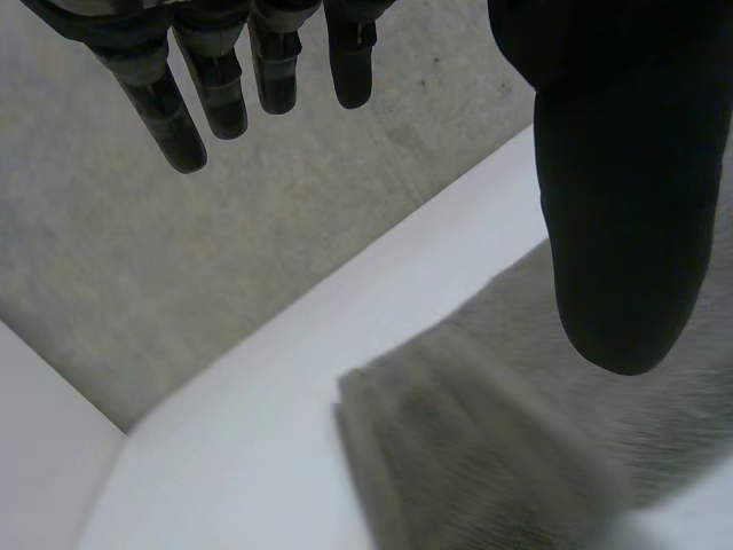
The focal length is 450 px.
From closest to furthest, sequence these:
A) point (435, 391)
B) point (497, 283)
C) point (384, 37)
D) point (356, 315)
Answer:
point (435, 391) < point (497, 283) < point (356, 315) < point (384, 37)

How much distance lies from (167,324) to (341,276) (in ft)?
0.86

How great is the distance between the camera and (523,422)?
0.23 m

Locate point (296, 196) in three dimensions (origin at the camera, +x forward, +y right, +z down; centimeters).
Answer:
(66.2, -10.5, -12.1)

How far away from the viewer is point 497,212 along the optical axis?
503 millimetres

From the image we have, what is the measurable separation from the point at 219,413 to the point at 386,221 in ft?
1.21

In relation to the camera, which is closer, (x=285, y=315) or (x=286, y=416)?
(x=286, y=416)

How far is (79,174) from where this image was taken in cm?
58.5

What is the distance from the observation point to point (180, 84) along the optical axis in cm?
59.6

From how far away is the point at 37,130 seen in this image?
0.56 metres

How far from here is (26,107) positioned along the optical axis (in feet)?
1.82

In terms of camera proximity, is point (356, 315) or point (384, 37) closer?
point (356, 315)

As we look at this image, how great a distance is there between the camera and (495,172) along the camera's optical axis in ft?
2.07

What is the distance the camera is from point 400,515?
0.759 ft

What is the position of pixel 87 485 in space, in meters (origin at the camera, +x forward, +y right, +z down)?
(0.524, -0.330, 0.243)

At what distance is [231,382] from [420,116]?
470 millimetres

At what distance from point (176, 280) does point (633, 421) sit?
0.60 m

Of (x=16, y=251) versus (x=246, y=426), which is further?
(x=16, y=251)

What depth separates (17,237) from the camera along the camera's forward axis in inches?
22.90

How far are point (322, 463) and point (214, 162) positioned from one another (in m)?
0.47

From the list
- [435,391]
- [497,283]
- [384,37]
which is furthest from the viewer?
[384,37]

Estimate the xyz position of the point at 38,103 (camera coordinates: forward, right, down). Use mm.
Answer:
(556, -411, -219)

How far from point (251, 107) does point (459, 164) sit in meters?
0.33
